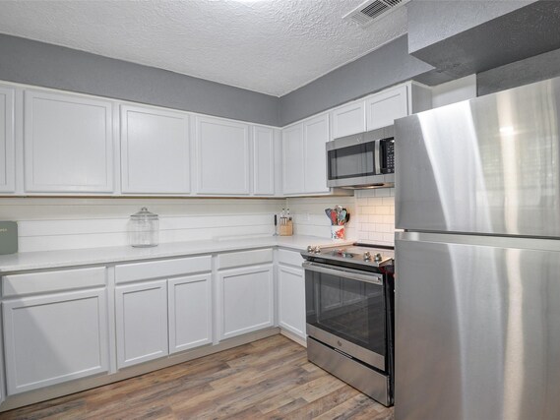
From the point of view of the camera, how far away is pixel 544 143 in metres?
1.20

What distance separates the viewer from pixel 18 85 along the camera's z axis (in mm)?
2274

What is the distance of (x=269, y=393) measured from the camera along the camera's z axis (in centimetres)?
217

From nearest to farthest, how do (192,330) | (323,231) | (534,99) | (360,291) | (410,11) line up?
(534,99) < (410,11) < (360,291) < (192,330) < (323,231)

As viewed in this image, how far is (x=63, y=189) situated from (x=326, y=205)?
2294 mm

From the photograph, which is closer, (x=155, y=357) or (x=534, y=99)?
(x=534, y=99)

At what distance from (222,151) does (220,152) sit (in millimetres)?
24

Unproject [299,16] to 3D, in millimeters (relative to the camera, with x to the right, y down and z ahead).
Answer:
(125, -1230, 2050)

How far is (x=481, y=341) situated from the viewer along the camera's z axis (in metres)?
1.35

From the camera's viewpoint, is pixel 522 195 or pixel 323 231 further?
pixel 323 231

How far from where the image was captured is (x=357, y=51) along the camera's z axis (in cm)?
253

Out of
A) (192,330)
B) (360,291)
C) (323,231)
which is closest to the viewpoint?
(360,291)

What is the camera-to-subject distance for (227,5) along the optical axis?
1939 millimetres

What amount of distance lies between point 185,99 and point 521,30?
2461 millimetres

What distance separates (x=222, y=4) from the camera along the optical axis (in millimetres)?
1929

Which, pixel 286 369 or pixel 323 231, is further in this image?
pixel 323 231

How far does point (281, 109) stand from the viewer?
11.6ft

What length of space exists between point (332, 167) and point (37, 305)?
2333mm

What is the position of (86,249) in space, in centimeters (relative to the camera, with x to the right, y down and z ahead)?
(-160, 33, 269)

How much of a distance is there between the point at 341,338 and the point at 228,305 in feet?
3.32

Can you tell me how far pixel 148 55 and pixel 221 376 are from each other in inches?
100

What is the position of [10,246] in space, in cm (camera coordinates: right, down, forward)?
(-198, 27, 240)

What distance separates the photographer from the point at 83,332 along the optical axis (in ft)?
7.17
